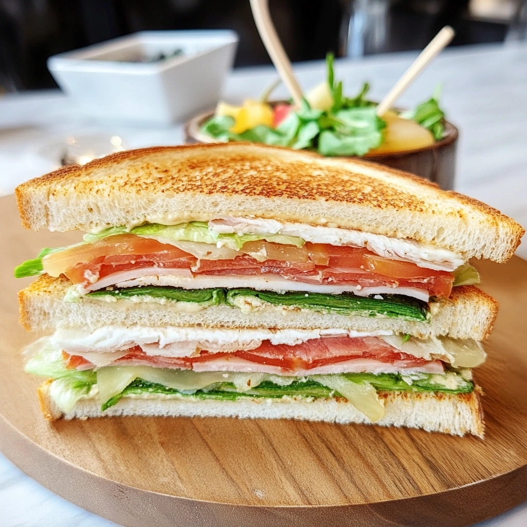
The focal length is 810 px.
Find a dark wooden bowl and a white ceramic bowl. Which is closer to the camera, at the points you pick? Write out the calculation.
Dark wooden bowl: pixel (405, 160), depth ≈ 31.2 cm
White ceramic bowl: pixel (147, 79), depth ≈ 43.6 cm
Depths: 31.2 < 43.6
Closer: dark wooden bowl
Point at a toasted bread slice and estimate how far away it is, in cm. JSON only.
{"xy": [263, 194], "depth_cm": 24.0}
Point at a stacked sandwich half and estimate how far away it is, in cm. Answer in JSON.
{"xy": [259, 291], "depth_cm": 25.1}
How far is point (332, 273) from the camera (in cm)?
24.5
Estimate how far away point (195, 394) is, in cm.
25.4
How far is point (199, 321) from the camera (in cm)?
25.3
